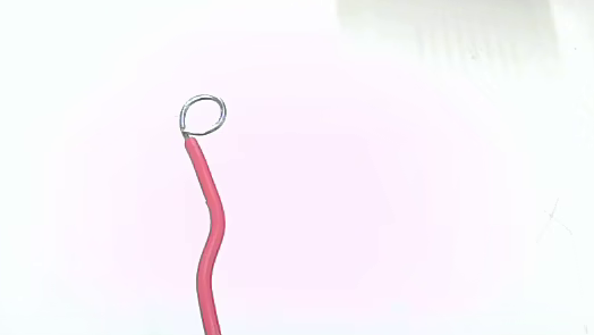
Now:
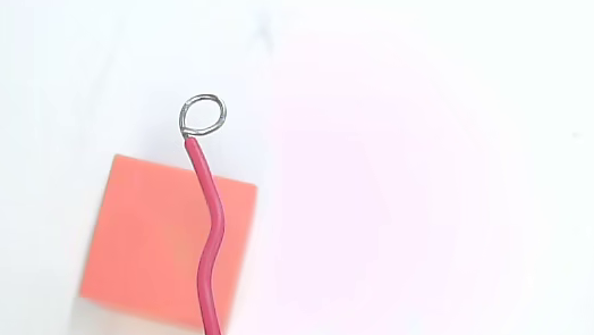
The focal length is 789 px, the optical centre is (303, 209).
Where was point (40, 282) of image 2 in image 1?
out of view
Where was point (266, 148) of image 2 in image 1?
out of view
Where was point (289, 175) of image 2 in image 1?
out of view
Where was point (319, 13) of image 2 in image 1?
out of view
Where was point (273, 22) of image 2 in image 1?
out of view
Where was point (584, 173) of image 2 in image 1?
out of view
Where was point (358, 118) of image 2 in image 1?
out of view
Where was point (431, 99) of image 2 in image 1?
out of view
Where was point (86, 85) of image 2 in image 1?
out of view
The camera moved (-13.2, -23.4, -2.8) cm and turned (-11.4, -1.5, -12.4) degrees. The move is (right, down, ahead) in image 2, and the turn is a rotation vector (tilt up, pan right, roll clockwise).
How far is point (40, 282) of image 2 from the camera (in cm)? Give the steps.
In image 1: out of view, so can't triangulate
Depth by eye ~ 28.8 cm
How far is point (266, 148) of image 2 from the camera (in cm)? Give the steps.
In image 1: out of view, so can't triangulate
Depth by eye ~ 30.7 cm
